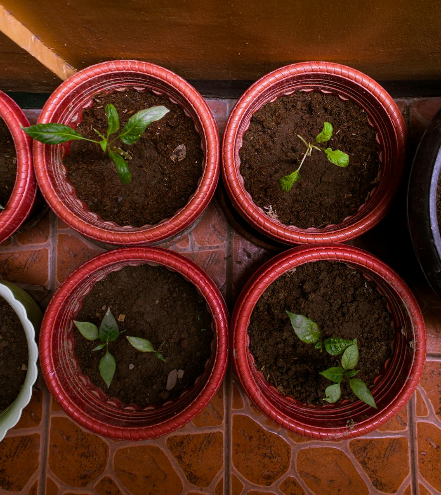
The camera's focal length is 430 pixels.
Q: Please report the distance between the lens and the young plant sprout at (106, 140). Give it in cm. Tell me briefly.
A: 57.9 centimeters.
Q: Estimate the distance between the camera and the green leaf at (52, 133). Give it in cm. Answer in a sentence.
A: The depth is 57.3 centimeters.
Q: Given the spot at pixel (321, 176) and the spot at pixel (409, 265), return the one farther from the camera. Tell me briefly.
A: Probably the spot at pixel (409, 265).
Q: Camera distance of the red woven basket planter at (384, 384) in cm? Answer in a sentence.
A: That's 67.2 centimeters.
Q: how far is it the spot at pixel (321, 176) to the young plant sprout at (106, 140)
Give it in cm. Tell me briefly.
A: Roughly 32.7 centimeters.
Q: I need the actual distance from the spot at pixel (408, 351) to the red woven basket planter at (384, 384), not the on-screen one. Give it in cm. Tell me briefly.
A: Approximately 6.7 centimeters.
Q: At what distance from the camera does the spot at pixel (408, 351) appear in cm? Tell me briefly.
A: About 65.3 centimeters from the camera.
